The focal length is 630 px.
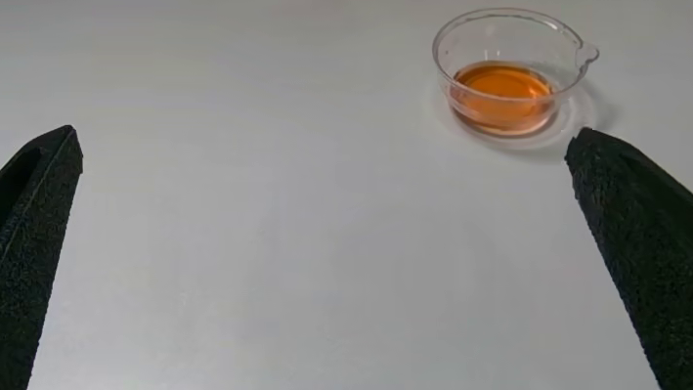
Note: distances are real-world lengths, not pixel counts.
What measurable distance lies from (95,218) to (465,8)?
312 millimetres

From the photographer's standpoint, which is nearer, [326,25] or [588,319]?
[588,319]

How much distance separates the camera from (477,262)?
1.100 ft

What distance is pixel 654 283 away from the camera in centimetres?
10.1

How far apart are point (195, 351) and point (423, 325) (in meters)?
0.11

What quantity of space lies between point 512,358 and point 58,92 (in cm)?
34.9

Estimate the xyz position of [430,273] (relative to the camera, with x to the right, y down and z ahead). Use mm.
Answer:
(42, 40, 332)

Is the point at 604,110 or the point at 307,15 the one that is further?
the point at 307,15

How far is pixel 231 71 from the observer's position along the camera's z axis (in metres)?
0.45

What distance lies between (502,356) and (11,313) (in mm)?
253

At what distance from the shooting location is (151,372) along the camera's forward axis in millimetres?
297

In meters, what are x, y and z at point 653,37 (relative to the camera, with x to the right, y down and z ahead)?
(0.209, -0.109, 0.453)

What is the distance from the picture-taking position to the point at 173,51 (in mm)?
463

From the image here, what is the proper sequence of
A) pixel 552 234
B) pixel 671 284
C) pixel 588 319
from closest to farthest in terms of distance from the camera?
pixel 671 284 < pixel 588 319 < pixel 552 234

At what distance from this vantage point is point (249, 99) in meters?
0.42

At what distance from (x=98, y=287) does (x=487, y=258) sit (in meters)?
0.21

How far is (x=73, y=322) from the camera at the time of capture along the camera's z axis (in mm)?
315

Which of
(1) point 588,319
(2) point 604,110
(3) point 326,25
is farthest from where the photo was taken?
(3) point 326,25

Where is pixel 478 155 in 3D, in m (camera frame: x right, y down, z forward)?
(0.077, -0.024, 0.384)

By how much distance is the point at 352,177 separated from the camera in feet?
1.24

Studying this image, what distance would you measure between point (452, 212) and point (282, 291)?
0.340ft

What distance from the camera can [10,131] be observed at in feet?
1.35

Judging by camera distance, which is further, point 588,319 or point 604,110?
point 604,110
